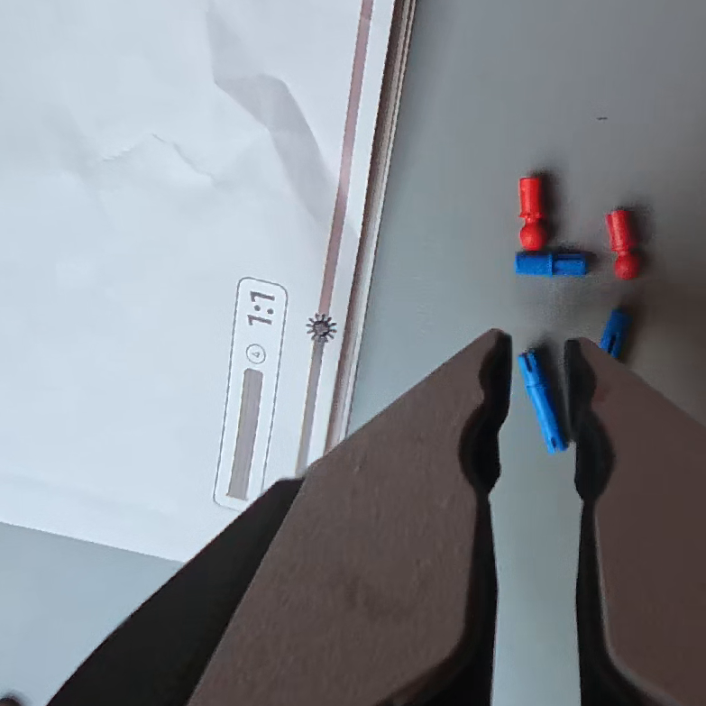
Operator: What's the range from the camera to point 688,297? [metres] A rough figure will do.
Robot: 0.15 metres
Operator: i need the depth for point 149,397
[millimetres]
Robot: 186 millimetres
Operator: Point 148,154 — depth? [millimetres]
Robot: 174 millimetres
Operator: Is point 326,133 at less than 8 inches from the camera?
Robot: yep
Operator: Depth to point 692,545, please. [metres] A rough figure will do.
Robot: 0.08 metres
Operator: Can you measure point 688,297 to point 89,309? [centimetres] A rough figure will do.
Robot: 13 centimetres
